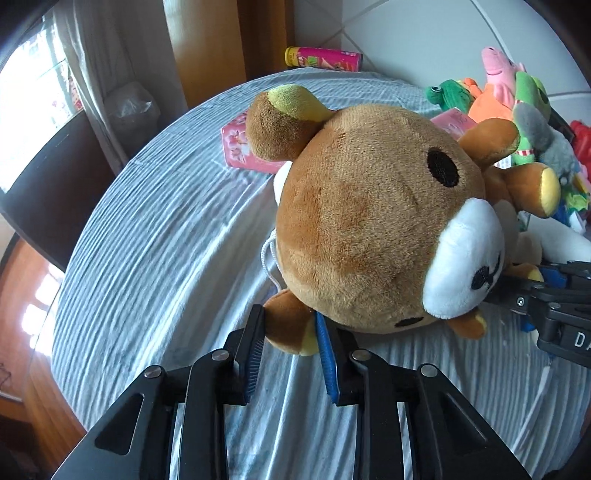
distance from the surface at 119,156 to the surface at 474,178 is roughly 50.8 inches
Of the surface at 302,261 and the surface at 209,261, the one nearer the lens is the surface at 302,261.
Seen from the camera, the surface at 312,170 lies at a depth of 3.1 inches.
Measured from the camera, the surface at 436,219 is 2.4 inches away.
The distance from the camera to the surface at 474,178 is 2.4 inches.
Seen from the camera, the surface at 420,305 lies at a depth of 2.9 inches.
